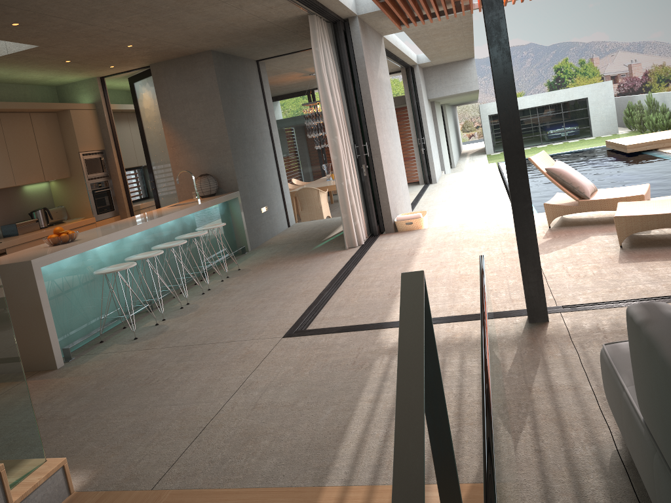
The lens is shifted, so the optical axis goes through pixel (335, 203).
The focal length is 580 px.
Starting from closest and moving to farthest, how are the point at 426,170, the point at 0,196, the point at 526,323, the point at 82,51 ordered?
the point at 526,323, the point at 82,51, the point at 0,196, the point at 426,170

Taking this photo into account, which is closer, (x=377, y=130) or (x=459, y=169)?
(x=377, y=130)

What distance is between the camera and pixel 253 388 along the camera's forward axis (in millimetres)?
3545

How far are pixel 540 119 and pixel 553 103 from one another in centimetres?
102

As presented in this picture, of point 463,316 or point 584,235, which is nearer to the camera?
point 463,316

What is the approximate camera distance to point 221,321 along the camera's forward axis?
5.14 meters

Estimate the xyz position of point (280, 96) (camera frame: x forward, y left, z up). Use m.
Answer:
(17.43, 1.67, 3.20)

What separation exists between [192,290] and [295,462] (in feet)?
13.8

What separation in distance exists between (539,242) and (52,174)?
6435mm

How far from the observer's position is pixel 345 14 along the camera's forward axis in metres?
7.47

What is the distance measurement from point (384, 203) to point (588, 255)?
3257 millimetres

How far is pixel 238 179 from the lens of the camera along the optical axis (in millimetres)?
8499

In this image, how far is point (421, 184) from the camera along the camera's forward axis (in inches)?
633

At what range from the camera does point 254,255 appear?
8138mm

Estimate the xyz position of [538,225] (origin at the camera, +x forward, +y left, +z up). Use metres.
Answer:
(6.80, -2.38, -0.27)

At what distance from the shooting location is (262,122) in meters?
9.79

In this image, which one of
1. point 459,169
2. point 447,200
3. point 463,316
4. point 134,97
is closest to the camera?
point 463,316

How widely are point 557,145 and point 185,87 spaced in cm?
2505

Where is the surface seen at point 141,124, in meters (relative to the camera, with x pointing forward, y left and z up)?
(9.31, 3.12, 1.26)

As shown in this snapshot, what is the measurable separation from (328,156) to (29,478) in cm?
1889

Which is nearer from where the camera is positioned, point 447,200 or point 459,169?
point 447,200

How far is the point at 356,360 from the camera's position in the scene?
145 inches

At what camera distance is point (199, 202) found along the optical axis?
752cm
